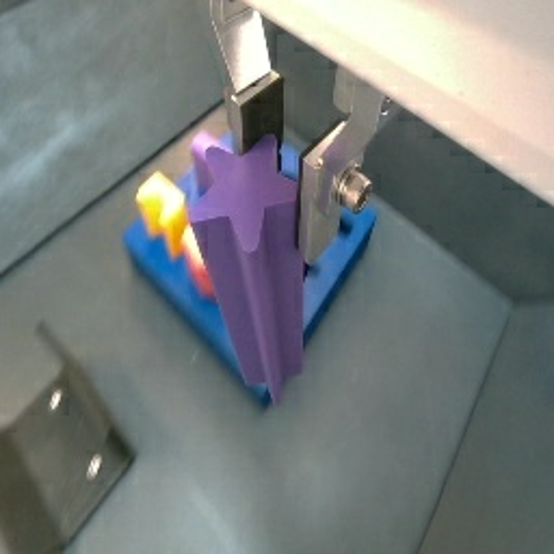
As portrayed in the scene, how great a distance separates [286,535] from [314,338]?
162mm

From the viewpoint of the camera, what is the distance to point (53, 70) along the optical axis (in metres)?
0.463

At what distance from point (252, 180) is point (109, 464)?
12.16 inches

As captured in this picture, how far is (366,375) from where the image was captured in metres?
0.393

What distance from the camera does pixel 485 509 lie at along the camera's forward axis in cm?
30.2

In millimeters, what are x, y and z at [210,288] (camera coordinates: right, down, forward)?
(-63, 10, 356)

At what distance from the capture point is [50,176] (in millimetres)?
464

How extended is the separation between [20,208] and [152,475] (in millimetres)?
324

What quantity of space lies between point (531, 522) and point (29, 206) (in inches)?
24.06

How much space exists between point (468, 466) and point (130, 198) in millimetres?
497

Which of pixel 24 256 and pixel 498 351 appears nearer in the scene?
pixel 498 351

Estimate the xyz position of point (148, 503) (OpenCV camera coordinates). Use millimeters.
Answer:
(-122, 169, 333)

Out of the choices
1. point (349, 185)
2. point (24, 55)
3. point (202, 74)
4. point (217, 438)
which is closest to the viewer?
point (349, 185)

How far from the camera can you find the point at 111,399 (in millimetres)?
376

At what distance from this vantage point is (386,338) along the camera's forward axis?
0.413 meters

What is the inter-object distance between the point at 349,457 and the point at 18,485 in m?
0.327

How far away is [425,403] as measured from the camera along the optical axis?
0.380 m

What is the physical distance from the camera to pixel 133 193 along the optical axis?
1.659ft

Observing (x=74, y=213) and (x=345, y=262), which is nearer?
(x=345, y=262)

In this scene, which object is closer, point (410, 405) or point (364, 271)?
point (410, 405)

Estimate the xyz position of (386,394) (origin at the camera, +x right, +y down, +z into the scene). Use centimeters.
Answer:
(13.2, 10.1, 38.4)

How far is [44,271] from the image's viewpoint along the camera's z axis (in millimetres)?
444

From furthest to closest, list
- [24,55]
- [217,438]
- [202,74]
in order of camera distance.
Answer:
[202,74] → [24,55] → [217,438]
